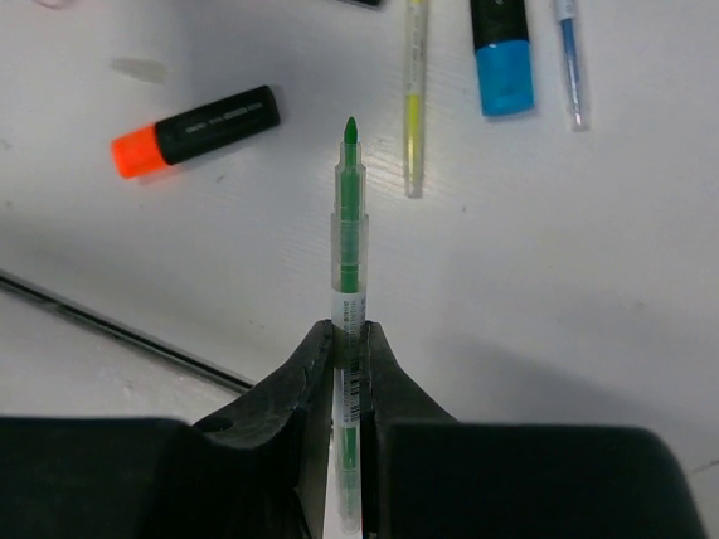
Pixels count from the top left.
Prompt: How far does the camera sit from the blue-ended marker @ (501, 43) (centimetres)?
Response: 24.0 cm

Prompt: The orange-ended marker @ (193, 130) closer than 40 cm to the lens? Reply YES or NO.
Response: YES

Prompt: Is it the yellow pen @ (414, 86) or the uncapped thin green pen @ (350, 212) that's closer to the camera?
Response: The uncapped thin green pen

Prompt: What's the z-distance of the surface at (396, 166) from the camera (centimetres)?
Response: 27.1 cm

Prompt: Let me know the depth of the thin blue pen @ (568, 48). Answer in centimetres.
Response: 24.3 cm

